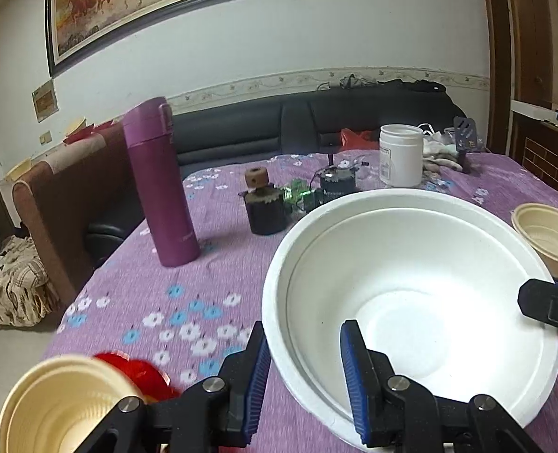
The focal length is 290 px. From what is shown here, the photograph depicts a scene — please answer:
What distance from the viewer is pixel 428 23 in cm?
127.2

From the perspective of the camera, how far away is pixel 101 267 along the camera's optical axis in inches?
16.07

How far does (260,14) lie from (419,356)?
185.4 cm

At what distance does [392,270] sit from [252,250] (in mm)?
252

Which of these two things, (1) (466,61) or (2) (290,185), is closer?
(2) (290,185)

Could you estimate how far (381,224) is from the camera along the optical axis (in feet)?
0.551

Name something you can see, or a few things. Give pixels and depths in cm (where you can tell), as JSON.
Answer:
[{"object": "cork", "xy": [256, 178], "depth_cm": 41.0}, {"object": "purple flask", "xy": [162, 182], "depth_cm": 34.8}, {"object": "red plate", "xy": [141, 369], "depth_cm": 19.1}, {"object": "white jar", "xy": [400, 154], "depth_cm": 47.4}, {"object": "cream bowl", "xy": [52, 425]}, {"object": "large white bowl", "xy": [412, 294], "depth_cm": 16.2}]

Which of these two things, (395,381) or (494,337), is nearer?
(395,381)

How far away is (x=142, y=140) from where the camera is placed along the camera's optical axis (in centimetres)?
31.8

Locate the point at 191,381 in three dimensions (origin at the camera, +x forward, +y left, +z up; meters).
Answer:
(0.228, 0.084, -0.139)

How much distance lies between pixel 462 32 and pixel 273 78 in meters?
1.274

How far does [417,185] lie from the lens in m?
0.504

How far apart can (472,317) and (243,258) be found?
0.290 metres

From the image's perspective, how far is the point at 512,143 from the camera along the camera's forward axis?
3.716 feet

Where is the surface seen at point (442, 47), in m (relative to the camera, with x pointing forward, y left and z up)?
(1.333, -0.975, 1.166)

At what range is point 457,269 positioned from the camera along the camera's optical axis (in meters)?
0.153

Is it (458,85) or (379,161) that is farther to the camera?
(458,85)

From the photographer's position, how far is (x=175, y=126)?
5.115 ft
